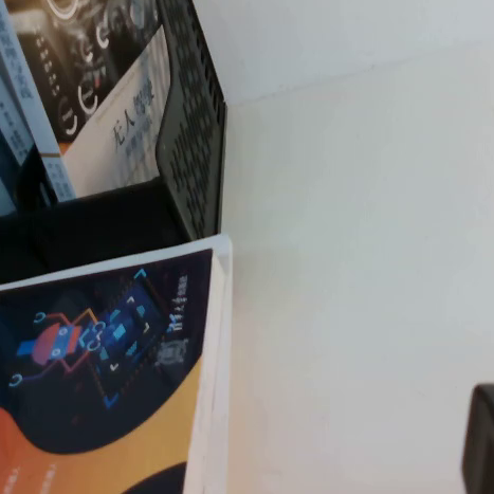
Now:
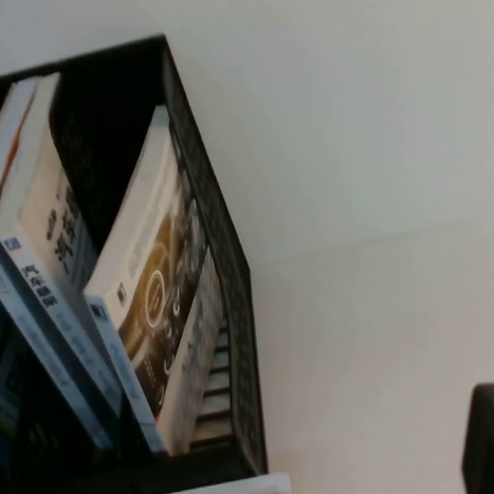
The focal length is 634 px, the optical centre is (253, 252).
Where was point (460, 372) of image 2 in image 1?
[463, 168]
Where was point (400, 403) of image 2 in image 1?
[386, 202]
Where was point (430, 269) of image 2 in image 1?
[433, 88]
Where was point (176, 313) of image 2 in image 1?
[101, 44]
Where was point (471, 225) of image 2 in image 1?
[484, 49]
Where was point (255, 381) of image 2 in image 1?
[211, 180]
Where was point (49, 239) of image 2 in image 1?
out of view
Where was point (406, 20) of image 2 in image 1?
out of view
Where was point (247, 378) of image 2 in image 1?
[195, 157]
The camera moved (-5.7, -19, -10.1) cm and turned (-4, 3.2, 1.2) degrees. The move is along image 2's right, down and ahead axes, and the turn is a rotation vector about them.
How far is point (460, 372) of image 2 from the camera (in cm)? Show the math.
In image 1: (463, 168)
Lens distortion: small
Corrected for the turn = (463, 168) rotated by (4, -3.2, -1.2) degrees = (424, 120)
Shift in y = 120 - 372 = -252 px
Pixels from centre = 120 - 252 = -132 px
Depth = (focal length * move down - pixels from centre * move ahead) / shift = (634 * (-19) - (-132) * (-10.1)) / (-252) = (-12046 - 1333.2) / (-252) = -13379.2 / (-252) = 53.1 cm
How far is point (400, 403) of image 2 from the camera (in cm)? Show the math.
In image 1: (386, 202)
Lens distortion: small
Corrected for the turn = (386, 202) rotated by (4, -3.2, -1.2) degrees = (349, 155)
Shift in y = 155 - 403 = -248 px
Pixels from centre = 155 - 252 = -97 px
Depth = (focal length * move down - pixels from centre * move ahead) / shift = (634 * (-19) - (-97) * (-10.1)) / (-248) = (-12046 - 979.7) / (-248) = -13025.7 / (-248) = 52.5 cm
